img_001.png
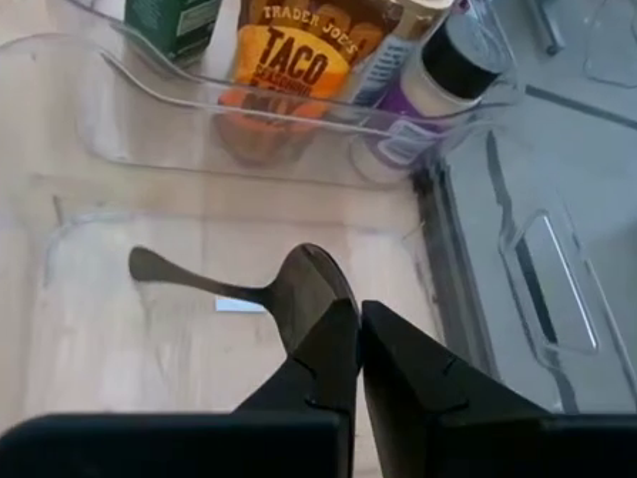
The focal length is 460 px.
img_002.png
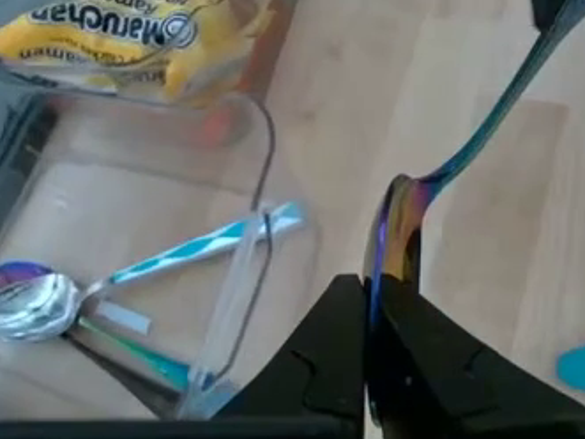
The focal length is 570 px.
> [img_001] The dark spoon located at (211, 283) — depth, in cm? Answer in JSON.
{"value_cm": 25.3}
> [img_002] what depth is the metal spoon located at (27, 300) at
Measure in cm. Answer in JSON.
{"value_cm": 34.4}
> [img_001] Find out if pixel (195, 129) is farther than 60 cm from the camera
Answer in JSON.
{"value": false}
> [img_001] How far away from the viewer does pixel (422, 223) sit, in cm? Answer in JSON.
{"value_cm": 33.3}
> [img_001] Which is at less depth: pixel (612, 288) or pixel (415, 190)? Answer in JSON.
{"value": "pixel (415, 190)"}
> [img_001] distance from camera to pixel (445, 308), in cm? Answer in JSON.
{"value_cm": 30.5}
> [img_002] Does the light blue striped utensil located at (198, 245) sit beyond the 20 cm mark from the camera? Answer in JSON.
{"value": true}
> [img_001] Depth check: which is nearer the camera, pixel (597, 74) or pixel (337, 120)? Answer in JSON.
{"value": "pixel (337, 120)"}
